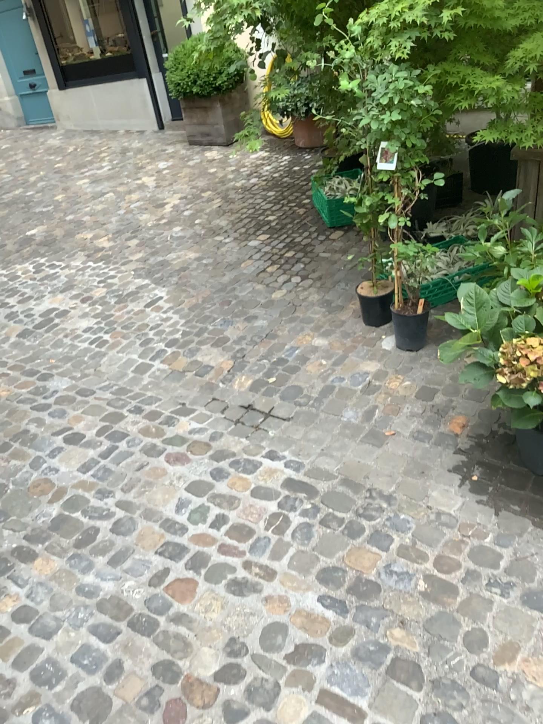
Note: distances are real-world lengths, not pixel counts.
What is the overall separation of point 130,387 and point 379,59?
75.1 inches

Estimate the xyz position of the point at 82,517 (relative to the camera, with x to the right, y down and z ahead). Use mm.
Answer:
(-695, 604, 2238)

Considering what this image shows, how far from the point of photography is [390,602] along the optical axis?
1.77 meters

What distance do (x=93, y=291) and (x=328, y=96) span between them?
1.96 m

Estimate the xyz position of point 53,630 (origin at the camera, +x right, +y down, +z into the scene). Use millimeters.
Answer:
(-656, 838, 1836)

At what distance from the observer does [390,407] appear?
262 centimetres

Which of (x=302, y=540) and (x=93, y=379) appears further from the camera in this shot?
(x=93, y=379)

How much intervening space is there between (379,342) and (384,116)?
109 centimetres

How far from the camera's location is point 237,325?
3410mm

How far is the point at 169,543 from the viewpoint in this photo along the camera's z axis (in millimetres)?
2074

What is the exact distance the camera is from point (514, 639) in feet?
5.34

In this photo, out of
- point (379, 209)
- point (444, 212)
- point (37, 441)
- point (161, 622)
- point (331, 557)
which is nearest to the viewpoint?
point (161, 622)

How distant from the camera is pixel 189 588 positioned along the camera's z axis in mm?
1901

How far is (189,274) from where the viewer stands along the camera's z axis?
411 centimetres

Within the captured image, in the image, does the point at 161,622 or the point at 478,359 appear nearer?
the point at 161,622

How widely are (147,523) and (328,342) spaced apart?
1383 millimetres

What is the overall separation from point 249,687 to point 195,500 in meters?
0.76

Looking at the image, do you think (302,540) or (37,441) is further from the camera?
(37,441)

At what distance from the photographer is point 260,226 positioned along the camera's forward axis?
15.5 ft

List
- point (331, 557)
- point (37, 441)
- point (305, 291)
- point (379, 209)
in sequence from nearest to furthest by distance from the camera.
1. point (331, 557)
2. point (37, 441)
3. point (379, 209)
4. point (305, 291)

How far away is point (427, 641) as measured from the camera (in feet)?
5.41

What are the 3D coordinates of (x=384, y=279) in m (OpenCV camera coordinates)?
(0.56, -0.36, 2.96)

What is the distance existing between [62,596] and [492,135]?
2434 millimetres
